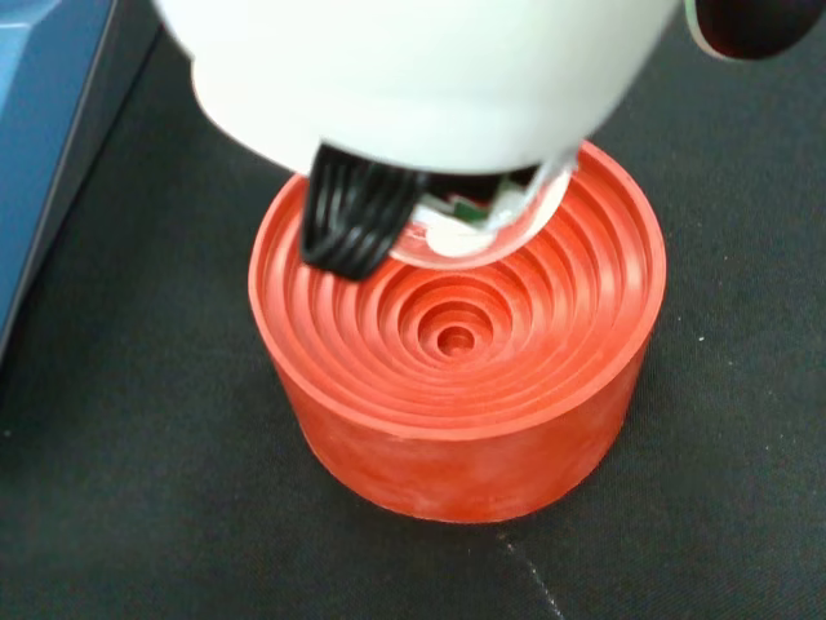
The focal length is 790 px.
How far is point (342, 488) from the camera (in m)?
0.200
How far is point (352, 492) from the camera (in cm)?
19.9
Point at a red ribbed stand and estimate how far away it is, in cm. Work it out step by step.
Pixel: (460, 397)
Endpoints: (275, 362), (655, 320)
Apparent size = √((655 − 275)² + (362 − 320)²) = 382 px
Real size ≈ 8.0 cm
Depth = focal length × real size / apparent size = 790 × 8.0 / 382 = 16.5 cm
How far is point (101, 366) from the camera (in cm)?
22.5
